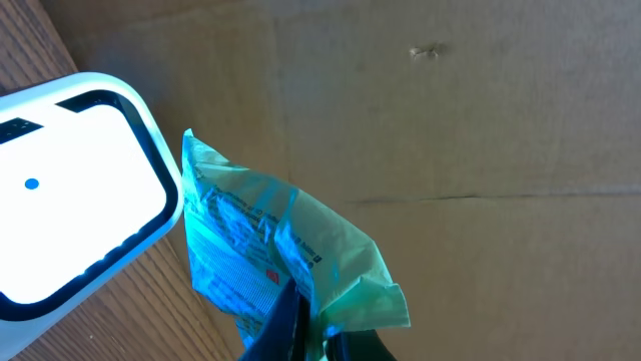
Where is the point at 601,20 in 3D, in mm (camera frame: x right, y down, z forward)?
(137, -76, 156)

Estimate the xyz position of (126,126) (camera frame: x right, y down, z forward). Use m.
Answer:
(-0.091, -0.025, 0.154)

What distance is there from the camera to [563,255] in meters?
0.224

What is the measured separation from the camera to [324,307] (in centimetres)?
7.4

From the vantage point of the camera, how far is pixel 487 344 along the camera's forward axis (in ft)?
0.949

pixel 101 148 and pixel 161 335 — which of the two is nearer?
pixel 101 148

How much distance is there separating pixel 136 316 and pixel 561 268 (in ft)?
1.049

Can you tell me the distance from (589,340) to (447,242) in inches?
5.69

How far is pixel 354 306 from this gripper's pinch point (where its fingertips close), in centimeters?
2.3

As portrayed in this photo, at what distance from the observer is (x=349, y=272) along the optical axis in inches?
3.15

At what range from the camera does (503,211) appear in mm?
219

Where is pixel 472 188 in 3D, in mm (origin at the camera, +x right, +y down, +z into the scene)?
(104, 6, 217)

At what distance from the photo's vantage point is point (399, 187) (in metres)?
0.230

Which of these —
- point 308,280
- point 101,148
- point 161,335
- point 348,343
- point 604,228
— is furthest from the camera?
point 161,335

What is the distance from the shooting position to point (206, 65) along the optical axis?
0.711 ft

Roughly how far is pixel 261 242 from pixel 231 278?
0.075ft

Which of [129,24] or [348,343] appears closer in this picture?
[348,343]

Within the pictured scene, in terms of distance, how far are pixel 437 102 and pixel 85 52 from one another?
0.239 m

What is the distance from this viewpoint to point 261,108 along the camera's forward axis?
0.223 metres

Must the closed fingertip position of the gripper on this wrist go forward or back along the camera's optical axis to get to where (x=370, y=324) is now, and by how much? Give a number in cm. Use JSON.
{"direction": "back", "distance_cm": 2.6}

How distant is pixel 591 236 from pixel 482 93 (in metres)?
0.124

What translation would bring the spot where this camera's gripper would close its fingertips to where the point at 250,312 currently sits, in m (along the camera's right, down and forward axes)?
(-0.021, 0.008, 0.010)

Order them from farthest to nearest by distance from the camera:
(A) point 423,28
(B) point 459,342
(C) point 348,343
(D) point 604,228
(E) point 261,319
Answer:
(B) point 459,342
(D) point 604,228
(A) point 423,28
(E) point 261,319
(C) point 348,343

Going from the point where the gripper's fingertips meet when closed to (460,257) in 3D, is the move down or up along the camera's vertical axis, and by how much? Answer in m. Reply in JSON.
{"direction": "down", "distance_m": 0.025}

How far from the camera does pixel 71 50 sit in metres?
0.221

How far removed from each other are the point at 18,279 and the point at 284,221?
11.6 cm

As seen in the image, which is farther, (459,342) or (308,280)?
(459,342)
